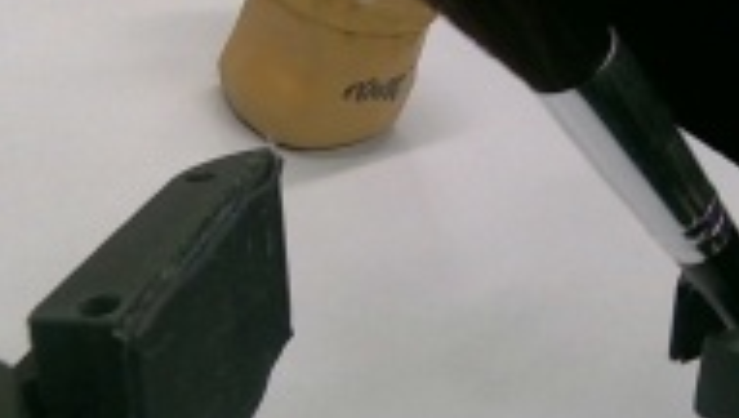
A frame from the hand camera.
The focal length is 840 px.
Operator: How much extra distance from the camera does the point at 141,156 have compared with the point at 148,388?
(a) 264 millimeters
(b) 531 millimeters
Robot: (a) 264 millimeters
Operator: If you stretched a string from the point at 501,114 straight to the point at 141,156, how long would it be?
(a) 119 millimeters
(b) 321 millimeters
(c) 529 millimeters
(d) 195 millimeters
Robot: (d) 195 millimeters
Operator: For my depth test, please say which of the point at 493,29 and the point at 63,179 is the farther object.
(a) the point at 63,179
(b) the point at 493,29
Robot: (a) the point at 63,179
